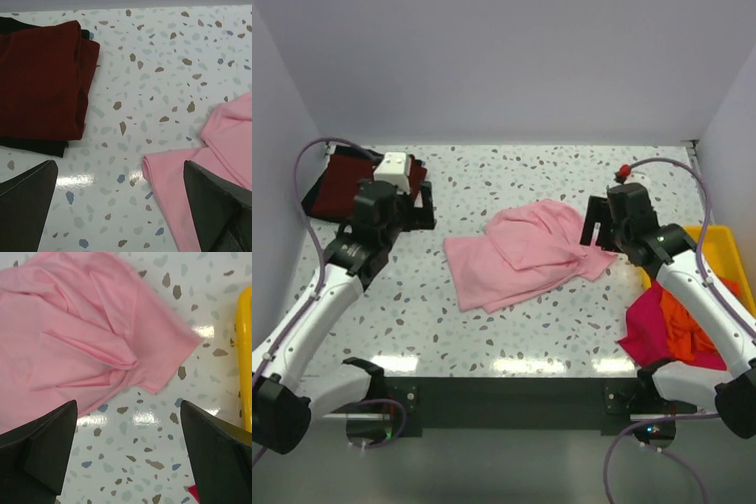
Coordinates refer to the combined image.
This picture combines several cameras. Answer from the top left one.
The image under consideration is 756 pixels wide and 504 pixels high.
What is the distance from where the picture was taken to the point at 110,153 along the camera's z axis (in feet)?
1.253

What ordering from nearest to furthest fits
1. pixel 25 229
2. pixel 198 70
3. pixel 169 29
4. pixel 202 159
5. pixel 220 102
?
pixel 25 229 < pixel 202 159 < pixel 220 102 < pixel 198 70 < pixel 169 29

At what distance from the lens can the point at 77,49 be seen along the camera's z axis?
15.01 inches

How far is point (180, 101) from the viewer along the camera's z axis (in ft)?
1.369

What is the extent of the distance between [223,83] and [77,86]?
285 millimetres

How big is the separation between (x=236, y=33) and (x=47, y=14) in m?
0.420

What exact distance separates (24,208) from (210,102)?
38.9 cm

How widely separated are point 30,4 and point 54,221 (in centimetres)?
46.2

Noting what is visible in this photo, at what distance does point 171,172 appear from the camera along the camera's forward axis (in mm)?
371

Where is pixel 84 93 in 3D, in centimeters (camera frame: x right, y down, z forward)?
(-7.3, -5.6, 38.7)

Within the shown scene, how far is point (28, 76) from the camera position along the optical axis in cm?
35.9

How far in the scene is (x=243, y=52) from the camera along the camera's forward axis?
0.458 m

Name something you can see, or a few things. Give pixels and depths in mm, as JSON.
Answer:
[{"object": "folded maroon tee", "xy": [16, 77], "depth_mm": 360}, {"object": "black tee", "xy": [22, 144], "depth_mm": 364}]

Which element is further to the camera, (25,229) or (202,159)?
(202,159)

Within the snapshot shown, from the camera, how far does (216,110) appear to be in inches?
15.56

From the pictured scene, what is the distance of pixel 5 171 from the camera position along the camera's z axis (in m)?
0.370

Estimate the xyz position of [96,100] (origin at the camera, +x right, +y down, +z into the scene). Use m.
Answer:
(-0.055, -0.049, 0.416)

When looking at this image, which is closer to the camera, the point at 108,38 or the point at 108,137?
the point at 108,137
